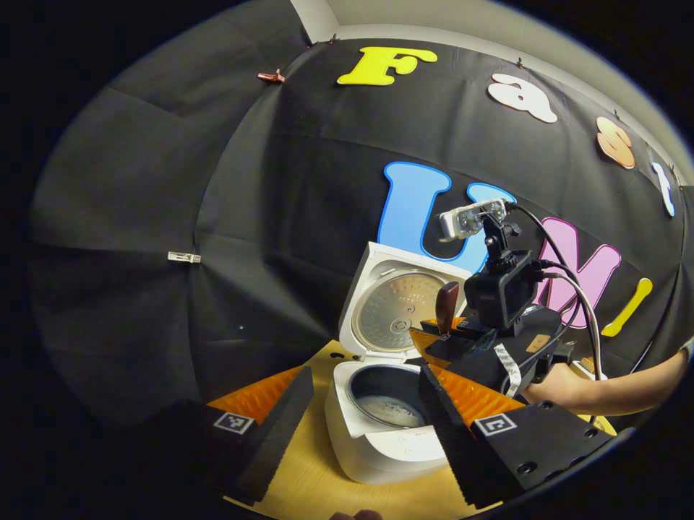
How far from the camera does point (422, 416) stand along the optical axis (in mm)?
361

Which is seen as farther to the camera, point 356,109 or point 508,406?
point 356,109

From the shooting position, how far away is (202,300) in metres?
0.588

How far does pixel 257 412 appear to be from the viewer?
0.081 meters

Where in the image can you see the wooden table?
[311,477]

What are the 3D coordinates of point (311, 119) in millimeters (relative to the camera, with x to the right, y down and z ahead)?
(-116, -472, 564)

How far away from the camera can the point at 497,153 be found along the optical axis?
43.7 centimetres

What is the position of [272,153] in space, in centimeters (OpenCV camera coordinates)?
(-23.4, -36.8, 61.3)

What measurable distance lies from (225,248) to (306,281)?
0.879 ft

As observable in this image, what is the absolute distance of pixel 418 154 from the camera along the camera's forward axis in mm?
501

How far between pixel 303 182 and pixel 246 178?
0.594 ft

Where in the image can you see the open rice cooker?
(376, 448)

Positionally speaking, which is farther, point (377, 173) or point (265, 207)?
point (265, 207)

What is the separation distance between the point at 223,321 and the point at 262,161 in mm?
573

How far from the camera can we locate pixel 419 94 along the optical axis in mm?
466

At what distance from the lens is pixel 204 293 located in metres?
0.591

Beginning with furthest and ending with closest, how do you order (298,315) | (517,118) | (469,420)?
(298,315) > (517,118) > (469,420)

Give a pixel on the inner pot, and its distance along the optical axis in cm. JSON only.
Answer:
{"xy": [387, 393], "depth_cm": 43.2}

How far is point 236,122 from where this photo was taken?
0.517 m

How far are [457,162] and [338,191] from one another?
31.7cm
